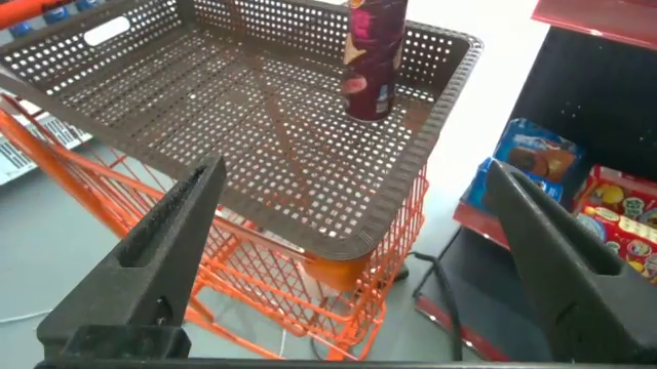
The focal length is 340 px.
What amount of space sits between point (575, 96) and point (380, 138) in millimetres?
489

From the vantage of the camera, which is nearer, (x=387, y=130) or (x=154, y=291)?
(x=154, y=291)

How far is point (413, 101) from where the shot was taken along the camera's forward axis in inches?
17.99

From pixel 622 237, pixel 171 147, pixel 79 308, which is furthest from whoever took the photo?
pixel 622 237

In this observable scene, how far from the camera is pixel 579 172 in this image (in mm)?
681

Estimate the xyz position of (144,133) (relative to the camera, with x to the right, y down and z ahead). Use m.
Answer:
(-0.234, -0.071, 0.426)

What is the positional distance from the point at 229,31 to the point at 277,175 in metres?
0.350

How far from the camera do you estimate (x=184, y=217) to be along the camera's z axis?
0.095 metres

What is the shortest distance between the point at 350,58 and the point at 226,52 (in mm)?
274

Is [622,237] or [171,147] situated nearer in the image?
[171,147]

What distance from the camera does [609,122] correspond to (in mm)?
619

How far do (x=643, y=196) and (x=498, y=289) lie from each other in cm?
51.8

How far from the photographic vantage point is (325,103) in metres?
0.458

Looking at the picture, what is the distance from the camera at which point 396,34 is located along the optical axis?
340 millimetres

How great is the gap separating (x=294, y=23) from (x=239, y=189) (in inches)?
11.88

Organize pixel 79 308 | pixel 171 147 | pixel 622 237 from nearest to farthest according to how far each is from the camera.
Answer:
pixel 79 308 < pixel 171 147 < pixel 622 237

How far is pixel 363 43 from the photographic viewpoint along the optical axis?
344mm

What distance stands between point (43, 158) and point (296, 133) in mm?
324

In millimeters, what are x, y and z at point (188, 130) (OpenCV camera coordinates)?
(-178, -75, 428)

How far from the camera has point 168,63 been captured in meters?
0.532

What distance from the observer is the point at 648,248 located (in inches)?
21.06

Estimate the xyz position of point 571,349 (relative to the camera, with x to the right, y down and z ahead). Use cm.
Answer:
(6.1, 4.0, 8.3)

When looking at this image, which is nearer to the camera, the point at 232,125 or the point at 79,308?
the point at 79,308
